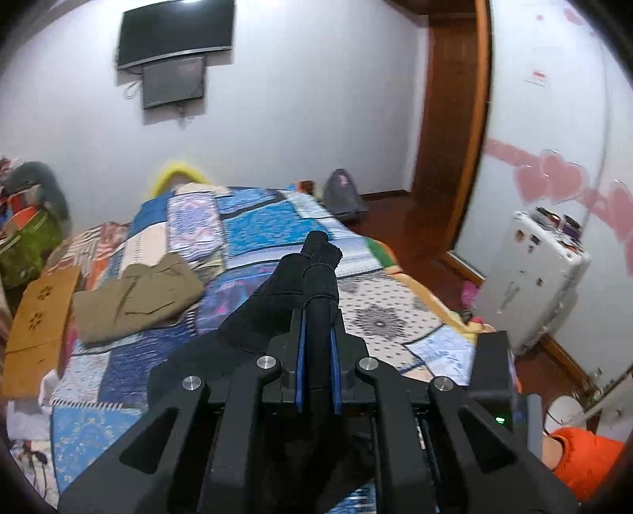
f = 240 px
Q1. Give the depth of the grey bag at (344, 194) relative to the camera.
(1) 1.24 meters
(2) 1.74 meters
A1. (2)

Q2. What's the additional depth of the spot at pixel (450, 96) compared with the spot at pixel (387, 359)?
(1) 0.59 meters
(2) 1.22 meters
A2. (2)

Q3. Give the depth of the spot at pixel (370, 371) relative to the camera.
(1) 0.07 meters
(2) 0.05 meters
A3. (1)

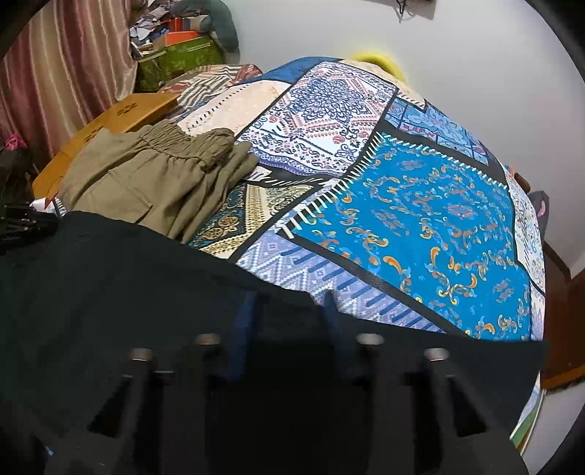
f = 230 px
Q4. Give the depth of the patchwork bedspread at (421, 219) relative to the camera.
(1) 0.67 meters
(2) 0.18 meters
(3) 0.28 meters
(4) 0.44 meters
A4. (2)

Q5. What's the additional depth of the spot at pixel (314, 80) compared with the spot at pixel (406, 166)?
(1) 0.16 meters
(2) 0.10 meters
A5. (2)

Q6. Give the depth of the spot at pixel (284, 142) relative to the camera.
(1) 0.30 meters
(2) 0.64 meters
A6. (1)

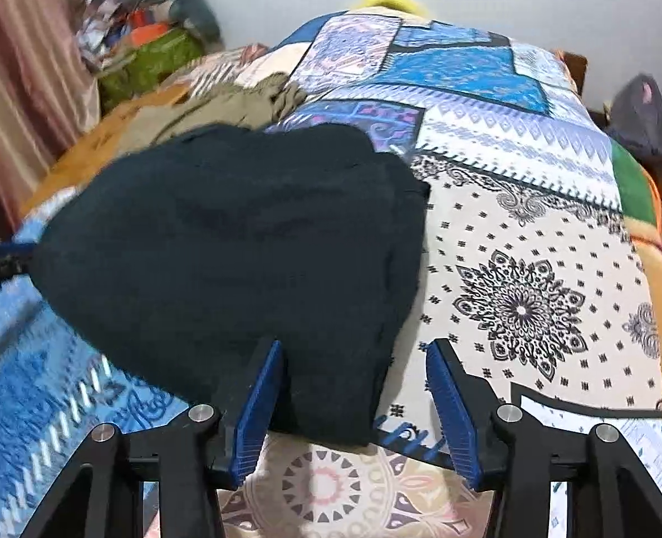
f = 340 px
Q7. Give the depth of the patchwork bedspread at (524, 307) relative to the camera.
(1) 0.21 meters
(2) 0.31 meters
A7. (1)

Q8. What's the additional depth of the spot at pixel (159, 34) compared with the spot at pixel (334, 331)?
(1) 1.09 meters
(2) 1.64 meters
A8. (1)

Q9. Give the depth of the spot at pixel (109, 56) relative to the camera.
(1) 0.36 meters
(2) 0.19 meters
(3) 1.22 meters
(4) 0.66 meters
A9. (3)

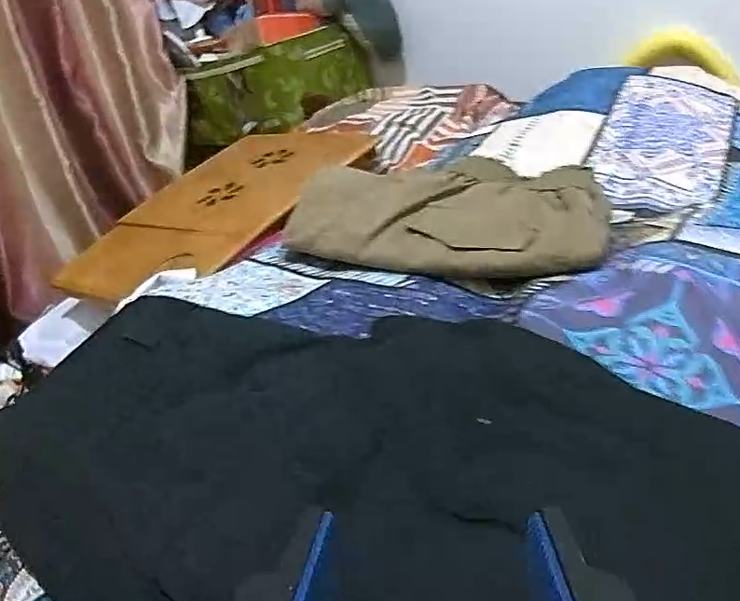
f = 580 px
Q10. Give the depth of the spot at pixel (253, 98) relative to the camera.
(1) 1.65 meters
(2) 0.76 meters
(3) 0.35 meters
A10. (1)

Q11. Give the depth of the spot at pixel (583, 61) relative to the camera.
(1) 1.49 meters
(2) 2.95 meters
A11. (1)

